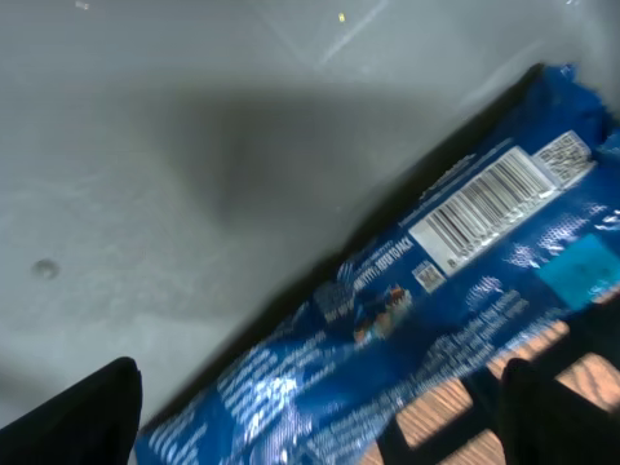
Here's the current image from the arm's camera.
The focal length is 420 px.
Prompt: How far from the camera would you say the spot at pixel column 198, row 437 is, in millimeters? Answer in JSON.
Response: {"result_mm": 136}

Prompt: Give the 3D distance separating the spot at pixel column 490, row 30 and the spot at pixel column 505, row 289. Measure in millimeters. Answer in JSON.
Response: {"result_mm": 71}

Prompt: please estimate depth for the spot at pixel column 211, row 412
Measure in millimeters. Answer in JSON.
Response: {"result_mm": 136}

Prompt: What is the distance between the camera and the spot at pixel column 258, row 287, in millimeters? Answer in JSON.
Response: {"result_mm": 139}

